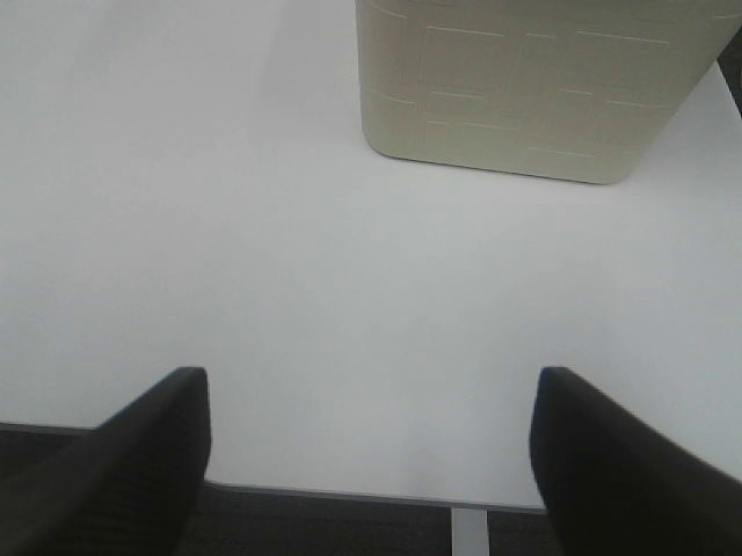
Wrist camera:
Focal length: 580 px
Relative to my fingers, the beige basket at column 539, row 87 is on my right.
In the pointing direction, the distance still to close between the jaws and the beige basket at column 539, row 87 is 10.0 in.
